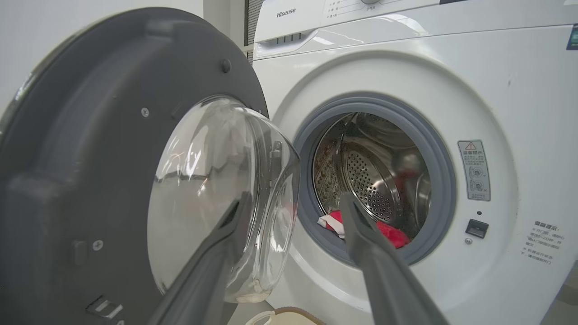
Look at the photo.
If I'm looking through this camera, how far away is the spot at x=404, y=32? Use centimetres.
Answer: 30.3 cm
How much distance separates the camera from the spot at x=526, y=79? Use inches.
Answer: 8.9 in
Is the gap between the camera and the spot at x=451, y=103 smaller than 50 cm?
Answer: yes
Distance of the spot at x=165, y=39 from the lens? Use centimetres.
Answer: 19.5 cm
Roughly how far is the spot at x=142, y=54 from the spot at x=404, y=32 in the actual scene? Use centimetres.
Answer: 32.5 cm
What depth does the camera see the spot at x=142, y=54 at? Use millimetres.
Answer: 178 mm
